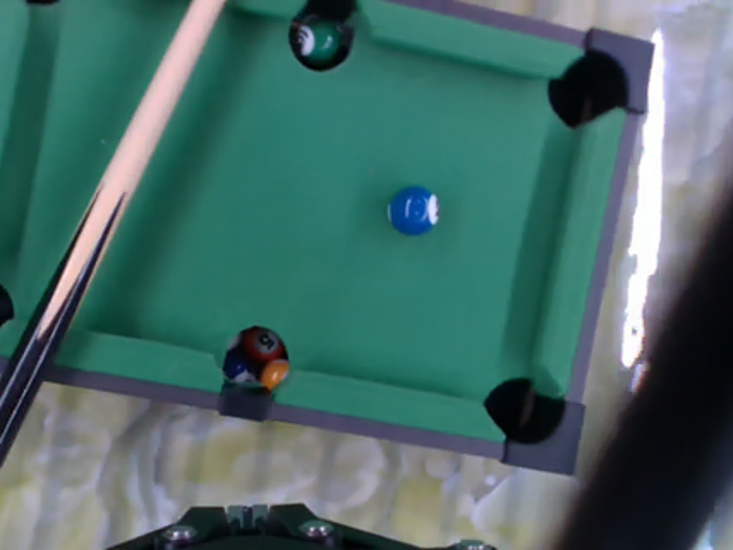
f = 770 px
Q1. Exceeds 4.6 cm in width: the blue pool ball at x=412, y=207? Yes or no?
A1. no

Q2. How far from the camera would you say the blue pool ball at x=412, y=207 is?
A2. The blue pool ball at x=412, y=207 lies at roughly 39.4 cm from the camera.

Q3. What's the depth to the cue?
A3. In this image, the depth of the cue is roughly 36.8 cm.

